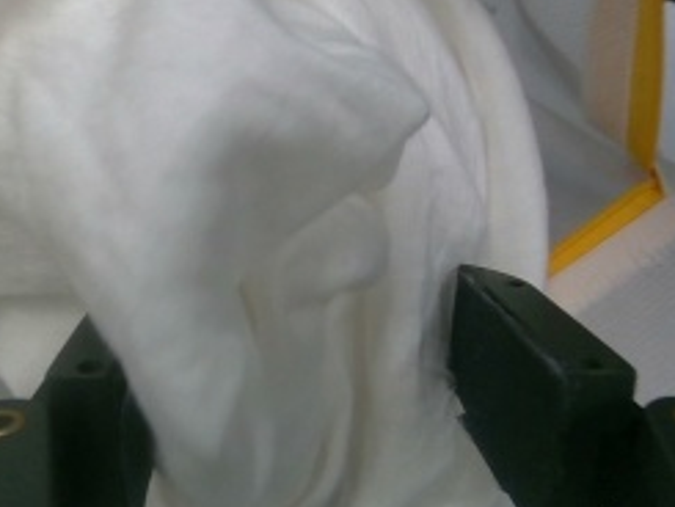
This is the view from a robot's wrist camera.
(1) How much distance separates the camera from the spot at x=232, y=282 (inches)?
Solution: It's roughly 3.1 in from the lens.
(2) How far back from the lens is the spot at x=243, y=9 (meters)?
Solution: Roughly 0.080 m from the viewpoint.
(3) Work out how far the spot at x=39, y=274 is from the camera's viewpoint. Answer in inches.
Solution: 3.8 in, roughly.
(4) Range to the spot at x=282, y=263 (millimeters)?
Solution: It's 83 mm away.
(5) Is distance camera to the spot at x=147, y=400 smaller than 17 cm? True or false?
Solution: True.
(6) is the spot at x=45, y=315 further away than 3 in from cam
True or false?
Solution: True.
